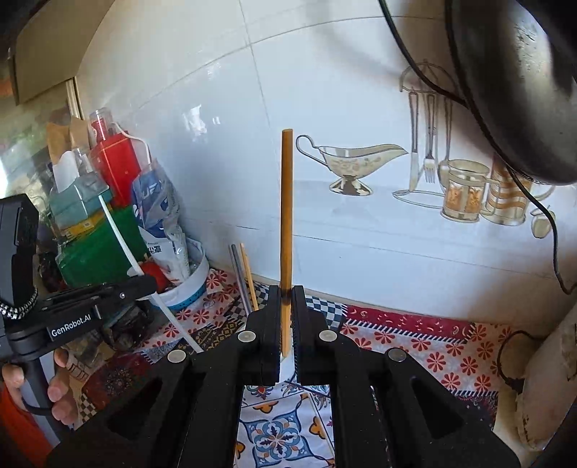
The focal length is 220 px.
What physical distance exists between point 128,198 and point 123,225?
0.240 ft

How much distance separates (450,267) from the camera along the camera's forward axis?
244 millimetres

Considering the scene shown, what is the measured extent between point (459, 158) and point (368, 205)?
5.21 inches

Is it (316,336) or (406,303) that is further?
(406,303)

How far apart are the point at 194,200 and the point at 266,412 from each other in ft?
1.401

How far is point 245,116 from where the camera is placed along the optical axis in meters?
0.270

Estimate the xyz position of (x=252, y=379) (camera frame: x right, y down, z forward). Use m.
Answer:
(-0.010, 0.049, 0.064)

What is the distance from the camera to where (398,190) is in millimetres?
232

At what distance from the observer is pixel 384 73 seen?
0.160 meters

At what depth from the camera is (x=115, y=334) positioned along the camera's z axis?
370mm

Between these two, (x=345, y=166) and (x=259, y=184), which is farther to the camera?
(x=259, y=184)

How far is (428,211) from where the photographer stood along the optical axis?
0.737 feet

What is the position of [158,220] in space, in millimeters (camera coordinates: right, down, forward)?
(-223, -31, 358)

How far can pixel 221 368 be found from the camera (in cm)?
5.8

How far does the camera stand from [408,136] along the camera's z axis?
0.189m

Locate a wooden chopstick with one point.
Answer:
(287,209)

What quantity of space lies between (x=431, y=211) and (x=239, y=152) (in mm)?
277

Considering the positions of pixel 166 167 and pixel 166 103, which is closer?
pixel 166 103
